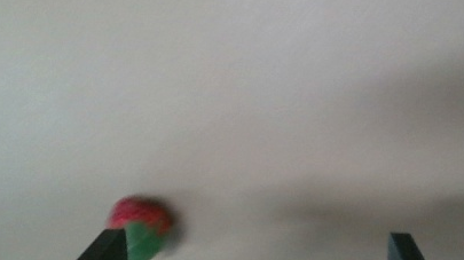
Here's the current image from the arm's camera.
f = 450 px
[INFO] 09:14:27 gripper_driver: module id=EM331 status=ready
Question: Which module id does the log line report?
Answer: The log line reports module id EM331.

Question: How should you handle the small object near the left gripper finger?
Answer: Close on it slowly and with light force, in case it is soft or rolls away.

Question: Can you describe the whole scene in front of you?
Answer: I see a plain, pale greyish surface with soft shadows toward the right and the bottom. A small, blurry red and green object that looks like a strawberry sits at the lower left. Dark gripper tips show at the bottom edge on both sides.

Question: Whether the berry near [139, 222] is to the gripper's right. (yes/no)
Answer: No.

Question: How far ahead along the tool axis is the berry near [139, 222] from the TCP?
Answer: Estimated 6.6 centimeters.

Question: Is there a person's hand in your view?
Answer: No, there is no hand in view.

